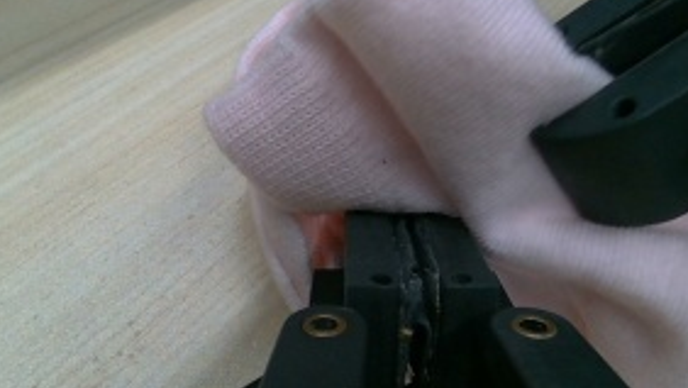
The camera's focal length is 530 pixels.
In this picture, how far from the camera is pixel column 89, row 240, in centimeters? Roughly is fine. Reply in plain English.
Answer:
The distance between the lens and pixel column 89, row 240 is 11 centimeters.
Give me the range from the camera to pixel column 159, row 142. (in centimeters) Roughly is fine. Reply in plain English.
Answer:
Relative to the camera, pixel column 159, row 142 sits at a depth of 13 centimeters.
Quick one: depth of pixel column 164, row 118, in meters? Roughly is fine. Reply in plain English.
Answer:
Seen from the camera, pixel column 164, row 118 lies at a depth of 0.14 meters.
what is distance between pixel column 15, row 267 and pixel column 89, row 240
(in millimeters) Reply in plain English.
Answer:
Taking depth into account, pixel column 15, row 267 and pixel column 89, row 240 are 15 millimeters apart.
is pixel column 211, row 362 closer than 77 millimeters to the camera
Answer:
No.
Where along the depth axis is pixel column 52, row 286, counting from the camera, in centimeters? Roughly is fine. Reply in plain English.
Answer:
Pixel column 52, row 286 is at a depth of 11 centimeters.
